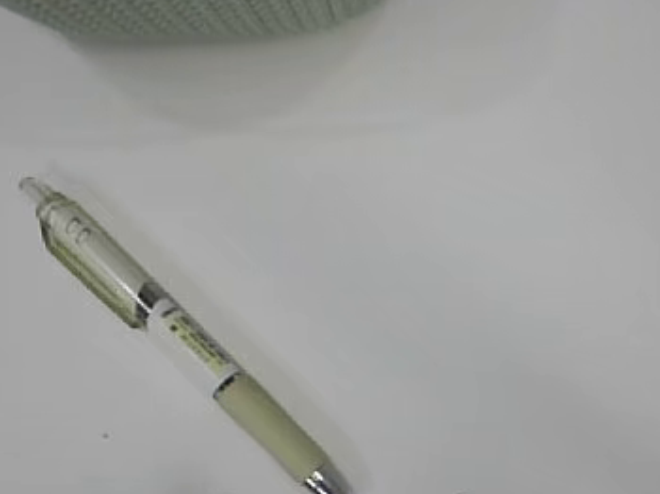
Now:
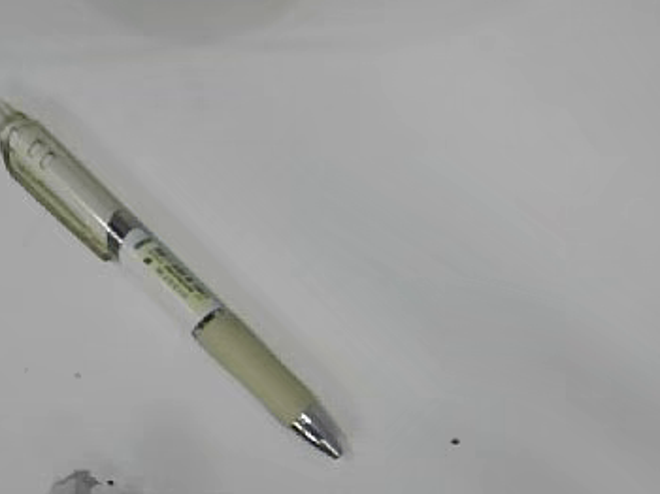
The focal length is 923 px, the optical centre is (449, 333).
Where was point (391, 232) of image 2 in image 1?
[399, 301]
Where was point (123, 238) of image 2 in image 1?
[151, 308]
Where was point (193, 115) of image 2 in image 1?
[217, 195]
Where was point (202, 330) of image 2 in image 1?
[223, 393]
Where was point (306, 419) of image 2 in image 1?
[318, 476]
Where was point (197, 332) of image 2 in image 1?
[217, 395]
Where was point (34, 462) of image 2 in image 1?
out of view
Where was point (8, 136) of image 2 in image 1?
[47, 215]
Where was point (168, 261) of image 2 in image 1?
[192, 328]
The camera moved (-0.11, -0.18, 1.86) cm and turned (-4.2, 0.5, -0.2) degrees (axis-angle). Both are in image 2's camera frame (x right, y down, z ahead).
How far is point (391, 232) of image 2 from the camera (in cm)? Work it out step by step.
In image 1: (399, 301)
Lens distortion: small
Without the rotation = (399, 301) rotated by (4.2, -0.5, 0.2) degrees = (391, 233)
Disparity in y = 233 − 232 = 1 px, too small to triangulate
Depth by eye ≈ 27.4 cm
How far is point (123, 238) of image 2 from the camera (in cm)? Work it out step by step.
In image 1: (151, 308)
Lens distortion: small
Without the rotation = (151, 308) rotated by (4.2, -0.5, 0.2) degrees = (141, 239)
Disparity in x = 141 − 123 = 18 px
Pixels from centre = 141 − 449 = -308 px
Depth = (focal length × move right − pixels from centre × move ahead) / disparity = (923 × (-0.11) − (-308) × 1.86) / 18 = (-101.53 − (-572.88)) / 18 = 471.35 / 18 = 26.2 cm
